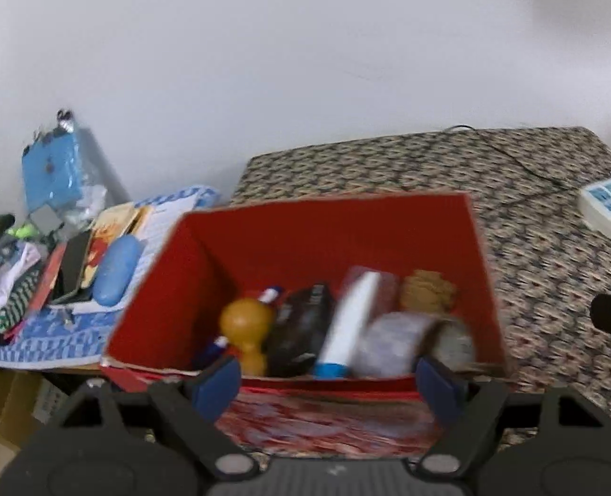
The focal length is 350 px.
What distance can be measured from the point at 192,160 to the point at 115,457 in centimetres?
76.9

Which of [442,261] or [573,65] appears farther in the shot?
[573,65]

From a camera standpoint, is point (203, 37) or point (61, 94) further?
point (61, 94)

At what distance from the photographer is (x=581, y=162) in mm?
481

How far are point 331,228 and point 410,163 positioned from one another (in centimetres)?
30.9

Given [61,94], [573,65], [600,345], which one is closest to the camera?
[600,345]

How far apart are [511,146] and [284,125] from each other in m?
0.445

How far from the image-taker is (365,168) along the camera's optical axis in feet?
1.935

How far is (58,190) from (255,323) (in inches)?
26.27

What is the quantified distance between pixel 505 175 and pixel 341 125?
33.2 centimetres

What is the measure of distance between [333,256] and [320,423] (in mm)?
185

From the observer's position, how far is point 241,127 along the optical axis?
2.271ft

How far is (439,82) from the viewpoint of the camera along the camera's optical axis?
585mm

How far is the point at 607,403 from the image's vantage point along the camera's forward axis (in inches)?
8.28

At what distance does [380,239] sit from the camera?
13.12 inches

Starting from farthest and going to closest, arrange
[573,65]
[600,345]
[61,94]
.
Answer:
[61,94]
[573,65]
[600,345]

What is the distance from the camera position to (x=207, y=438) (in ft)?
0.215

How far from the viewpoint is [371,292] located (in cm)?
31.4

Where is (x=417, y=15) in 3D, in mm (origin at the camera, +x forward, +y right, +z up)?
(506, 186, 423)

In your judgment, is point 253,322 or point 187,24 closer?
point 253,322

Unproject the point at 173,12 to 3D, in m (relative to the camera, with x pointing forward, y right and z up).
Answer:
(0.528, -0.263, 0.455)

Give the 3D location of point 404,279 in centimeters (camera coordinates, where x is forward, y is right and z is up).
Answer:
(35.9, 10.3, -3.2)

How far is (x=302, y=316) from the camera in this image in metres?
0.303
